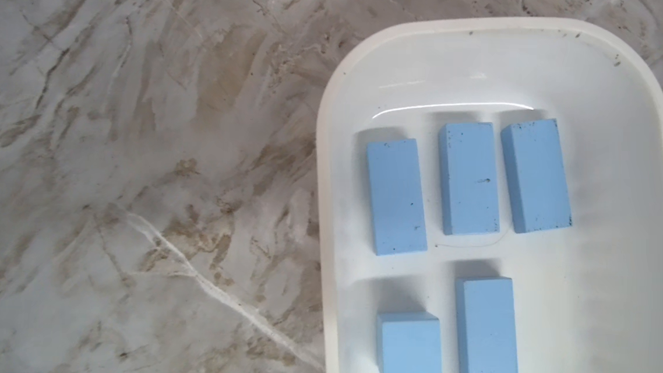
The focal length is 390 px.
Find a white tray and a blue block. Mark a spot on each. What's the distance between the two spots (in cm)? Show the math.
White tray: pixel (608, 351), depth ≈ 22.0 cm
Blue block: pixel (530, 140), depth ≈ 22.7 cm
Difference across the image ≈ 11.9 cm
Depth difference = 22.7 − 22.0 = 0.7 cm
Total distance = √(difference across the image² + depth difference²) = √(11.9² + 0.7²) = 11.9 cm
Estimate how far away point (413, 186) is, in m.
0.22
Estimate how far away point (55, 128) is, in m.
0.23
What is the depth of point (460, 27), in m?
0.18
